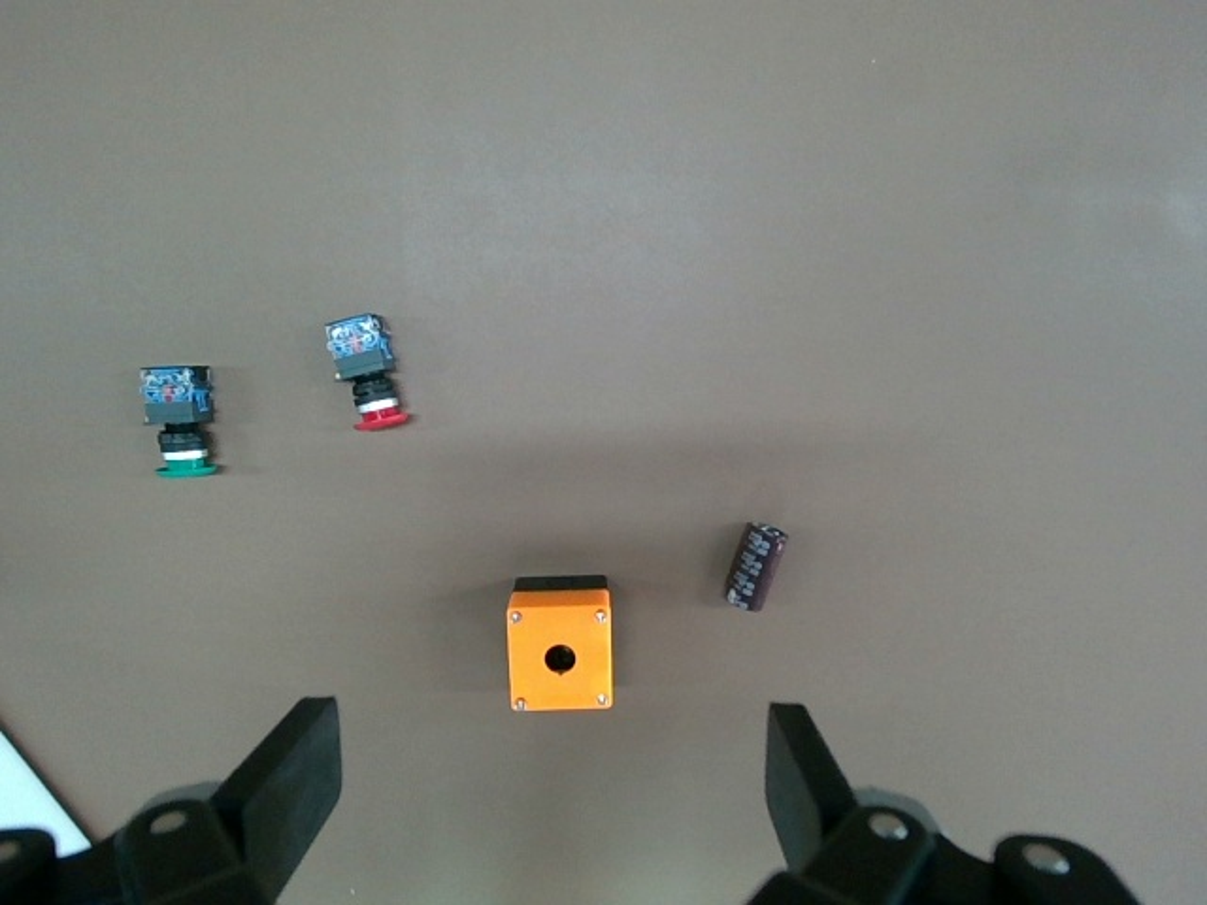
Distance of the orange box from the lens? 50.6 centimeters
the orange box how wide 7.1 centimeters
